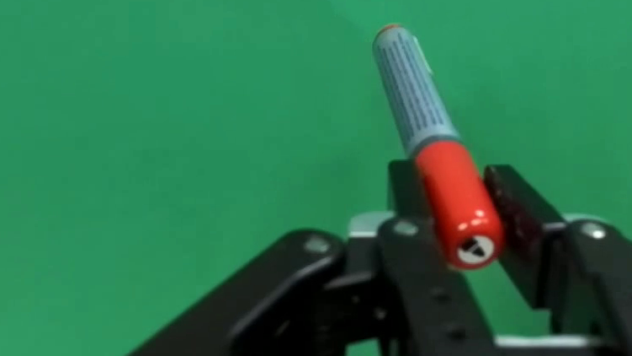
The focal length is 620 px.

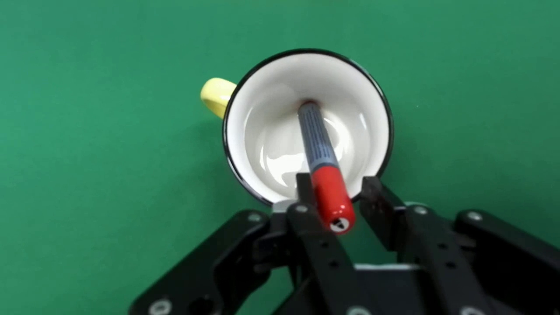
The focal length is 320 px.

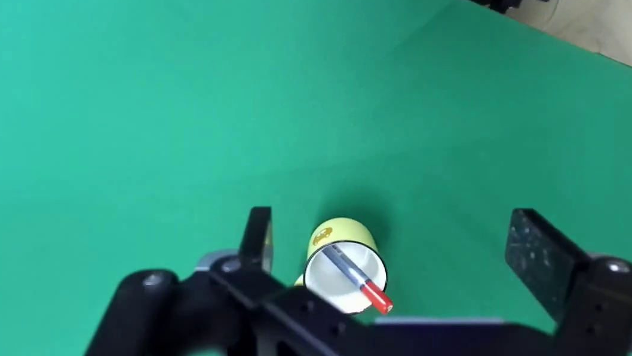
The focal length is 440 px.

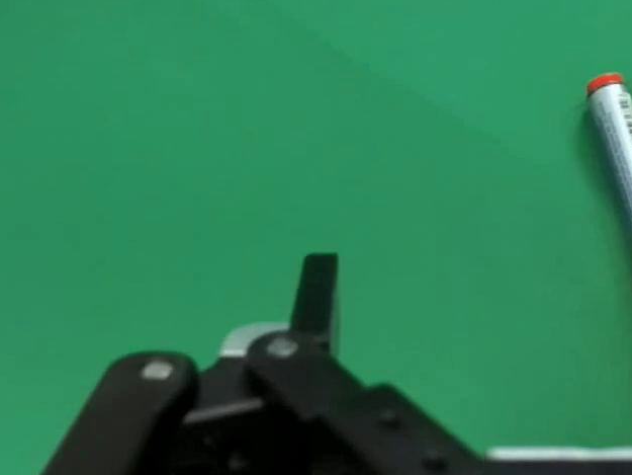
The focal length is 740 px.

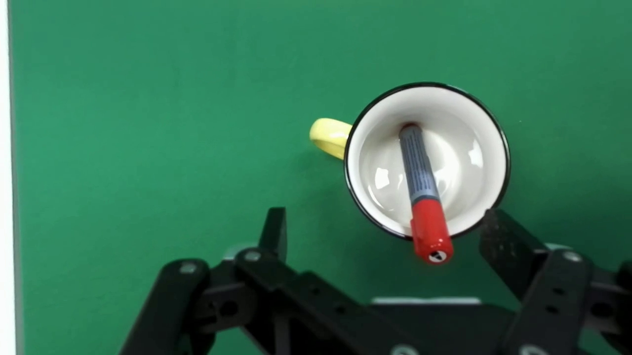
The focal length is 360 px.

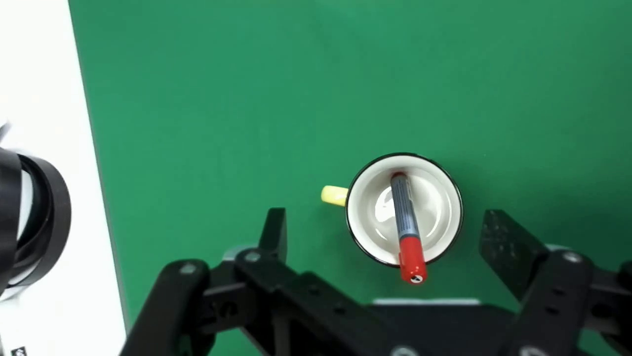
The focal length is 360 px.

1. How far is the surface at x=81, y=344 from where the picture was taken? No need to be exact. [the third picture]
0.63 metres.
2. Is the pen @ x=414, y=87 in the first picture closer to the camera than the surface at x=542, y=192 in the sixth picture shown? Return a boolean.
True
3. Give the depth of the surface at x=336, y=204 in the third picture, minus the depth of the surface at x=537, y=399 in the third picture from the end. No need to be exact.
0.24 metres.
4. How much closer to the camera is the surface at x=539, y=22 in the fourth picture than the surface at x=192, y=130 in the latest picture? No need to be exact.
0.10 metres.
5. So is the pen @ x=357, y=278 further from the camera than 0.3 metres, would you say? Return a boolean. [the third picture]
True
